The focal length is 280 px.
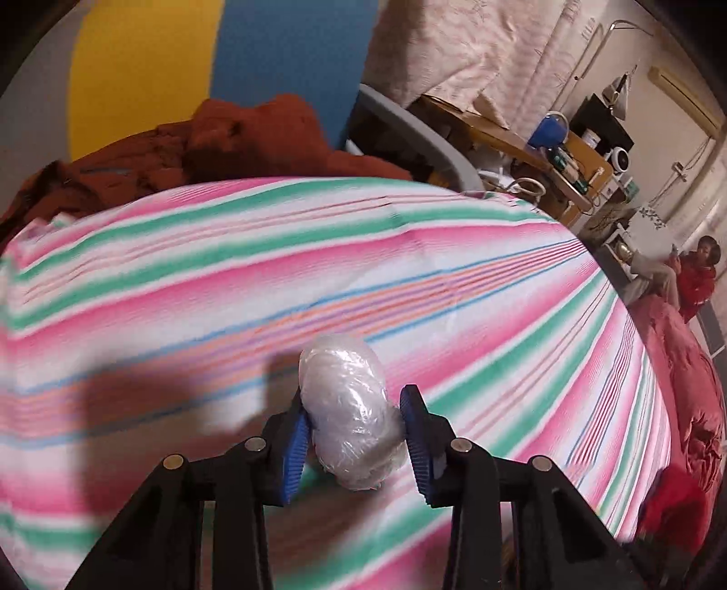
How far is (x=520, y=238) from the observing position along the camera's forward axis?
0.947 feet

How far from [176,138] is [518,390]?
58.9 centimetres

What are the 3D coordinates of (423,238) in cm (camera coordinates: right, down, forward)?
(5.3, -6.3, 21.3)

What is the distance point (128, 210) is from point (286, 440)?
20.6 centimetres

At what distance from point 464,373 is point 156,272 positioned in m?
0.199

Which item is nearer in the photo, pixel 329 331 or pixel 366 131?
pixel 329 331

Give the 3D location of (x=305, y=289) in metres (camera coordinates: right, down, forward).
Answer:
(-0.030, -0.016, 0.160)

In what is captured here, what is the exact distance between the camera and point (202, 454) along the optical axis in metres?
0.099

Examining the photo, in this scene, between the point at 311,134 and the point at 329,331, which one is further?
the point at 311,134

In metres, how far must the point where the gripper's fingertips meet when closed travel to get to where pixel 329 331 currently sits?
0.037

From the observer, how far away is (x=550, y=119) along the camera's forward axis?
98.1 cm

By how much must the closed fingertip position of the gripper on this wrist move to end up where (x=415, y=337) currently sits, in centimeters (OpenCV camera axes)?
(3.6, -2.3, 3.5)

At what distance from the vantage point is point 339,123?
0.610 metres

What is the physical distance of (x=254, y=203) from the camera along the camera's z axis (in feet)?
0.596

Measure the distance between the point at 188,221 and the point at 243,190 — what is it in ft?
0.162

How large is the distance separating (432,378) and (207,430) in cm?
12.2

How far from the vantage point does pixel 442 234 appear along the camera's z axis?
223mm

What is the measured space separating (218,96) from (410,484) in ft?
2.396

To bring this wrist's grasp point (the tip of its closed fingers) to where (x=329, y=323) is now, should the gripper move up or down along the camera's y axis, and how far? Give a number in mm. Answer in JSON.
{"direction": "up", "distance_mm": 31}

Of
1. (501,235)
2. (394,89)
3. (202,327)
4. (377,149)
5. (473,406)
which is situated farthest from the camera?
(377,149)

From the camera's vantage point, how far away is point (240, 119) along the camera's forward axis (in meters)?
0.200

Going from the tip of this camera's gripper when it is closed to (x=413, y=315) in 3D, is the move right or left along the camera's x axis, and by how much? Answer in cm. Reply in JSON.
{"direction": "right", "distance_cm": 3.6}

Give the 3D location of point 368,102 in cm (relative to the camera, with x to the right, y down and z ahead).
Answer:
(2.9, -53.1, 54.0)

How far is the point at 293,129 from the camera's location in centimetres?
20.2

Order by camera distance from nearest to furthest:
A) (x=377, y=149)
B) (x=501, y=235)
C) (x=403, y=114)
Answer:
(x=501, y=235) < (x=403, y=114) < (x=377, y=149)

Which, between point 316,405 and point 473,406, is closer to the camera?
point 316,405

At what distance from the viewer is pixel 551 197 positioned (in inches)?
50.79
